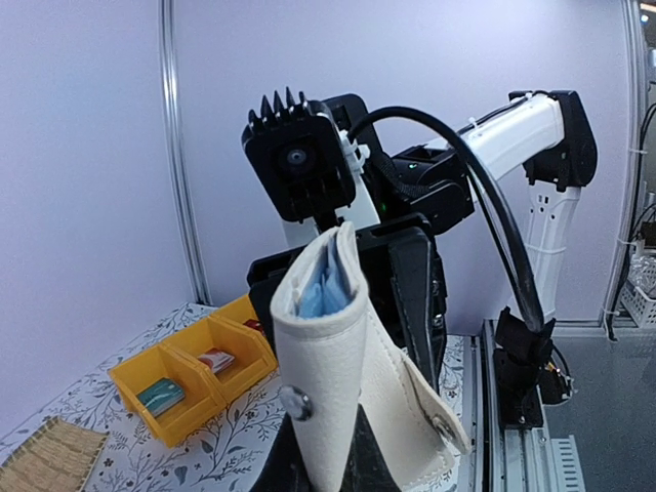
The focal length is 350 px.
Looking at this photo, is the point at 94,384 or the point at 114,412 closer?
the point at 114,412

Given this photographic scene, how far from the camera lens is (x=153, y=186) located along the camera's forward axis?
2.529 ft

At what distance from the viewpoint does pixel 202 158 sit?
32.00 inches

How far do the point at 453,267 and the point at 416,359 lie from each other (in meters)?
0.620

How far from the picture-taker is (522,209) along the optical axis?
0.603 m

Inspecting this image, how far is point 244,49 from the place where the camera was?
688 mm

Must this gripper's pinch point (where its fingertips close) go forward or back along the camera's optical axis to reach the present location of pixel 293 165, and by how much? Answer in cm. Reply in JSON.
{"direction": "forward", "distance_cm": 3.8}

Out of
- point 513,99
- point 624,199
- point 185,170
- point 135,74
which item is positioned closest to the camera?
point 513,99

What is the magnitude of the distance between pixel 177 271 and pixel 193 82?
1.593 feet

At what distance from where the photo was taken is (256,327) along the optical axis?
0.717 m

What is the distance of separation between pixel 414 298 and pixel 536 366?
17.81 inches

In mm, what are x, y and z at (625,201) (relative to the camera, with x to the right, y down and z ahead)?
(595, -78, 510)

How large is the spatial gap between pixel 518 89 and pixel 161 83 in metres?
0.804

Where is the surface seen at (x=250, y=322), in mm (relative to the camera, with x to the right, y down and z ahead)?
(-161, 177, 735)

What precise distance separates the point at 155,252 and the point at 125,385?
409 mm

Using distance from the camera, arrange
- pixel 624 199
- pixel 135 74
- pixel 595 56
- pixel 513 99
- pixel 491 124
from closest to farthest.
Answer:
pixel 491 124
pixel 513 99
pixel 595 56
pixel 624 199
pixel 135 74

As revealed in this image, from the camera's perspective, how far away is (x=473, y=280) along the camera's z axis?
0.688m

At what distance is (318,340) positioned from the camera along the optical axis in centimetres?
5.0

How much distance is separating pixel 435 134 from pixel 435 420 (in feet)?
1.993

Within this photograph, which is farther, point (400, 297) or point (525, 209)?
point (525, 209)

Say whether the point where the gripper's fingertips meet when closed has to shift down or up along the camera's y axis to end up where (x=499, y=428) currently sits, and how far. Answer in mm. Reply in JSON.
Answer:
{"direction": "down", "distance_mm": 223}

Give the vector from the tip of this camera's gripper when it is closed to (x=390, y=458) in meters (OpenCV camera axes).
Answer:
(0.022, 0.023, 0.009)

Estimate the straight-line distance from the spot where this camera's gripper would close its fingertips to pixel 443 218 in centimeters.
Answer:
19.3

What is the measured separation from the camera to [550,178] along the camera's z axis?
1.207 ft

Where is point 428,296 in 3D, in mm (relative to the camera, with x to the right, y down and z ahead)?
(42, 23, 136)

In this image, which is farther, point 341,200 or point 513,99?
point 513,99

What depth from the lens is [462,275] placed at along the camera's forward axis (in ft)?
2.270
